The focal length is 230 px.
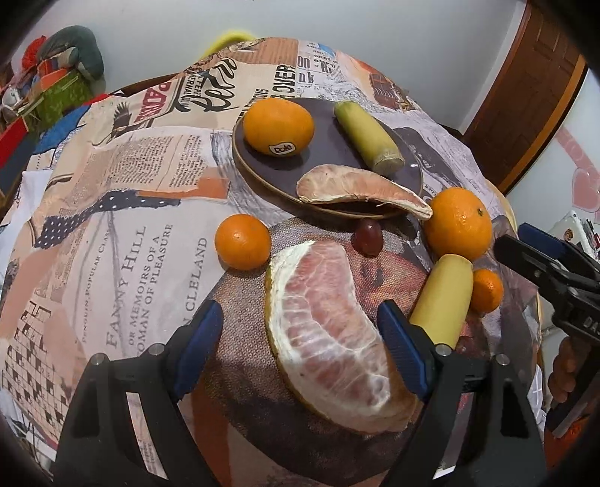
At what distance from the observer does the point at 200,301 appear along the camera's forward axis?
0.398 ft

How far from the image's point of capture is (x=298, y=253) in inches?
4.84

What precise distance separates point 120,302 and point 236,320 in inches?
2.96

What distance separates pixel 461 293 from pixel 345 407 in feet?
0.34

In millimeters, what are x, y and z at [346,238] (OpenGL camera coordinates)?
(34, 3, -169)

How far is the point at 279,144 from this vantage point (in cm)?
17.3

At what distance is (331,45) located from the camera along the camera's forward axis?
1063 mm

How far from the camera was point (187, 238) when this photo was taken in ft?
0.46

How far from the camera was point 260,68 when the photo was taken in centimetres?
38.5

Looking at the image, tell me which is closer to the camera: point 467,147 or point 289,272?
point 289,272

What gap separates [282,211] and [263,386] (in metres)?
0.12

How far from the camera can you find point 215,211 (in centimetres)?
15.6

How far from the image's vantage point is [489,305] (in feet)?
0.43

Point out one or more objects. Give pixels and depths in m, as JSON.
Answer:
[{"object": "big pomelo wedge", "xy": [330, 337], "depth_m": 0.091}, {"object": "sticker", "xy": [282, 149], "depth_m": 0.178}, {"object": "loose orange", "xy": [243, 242], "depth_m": 0.125}, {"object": "dark red fruit", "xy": [368, 238], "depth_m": 0.155}, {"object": "yellow peeled stick", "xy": [369, 138], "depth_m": 0.198}, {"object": "newspaper-print cloth", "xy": [113, 225], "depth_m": 0.128}]

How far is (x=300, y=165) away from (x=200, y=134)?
0.11 m

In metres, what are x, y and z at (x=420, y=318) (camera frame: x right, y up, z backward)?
(0.071, -0.045, -0.118)

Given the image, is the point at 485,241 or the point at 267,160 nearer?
the point at 485,241

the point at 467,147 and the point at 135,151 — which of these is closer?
the point at 135,151
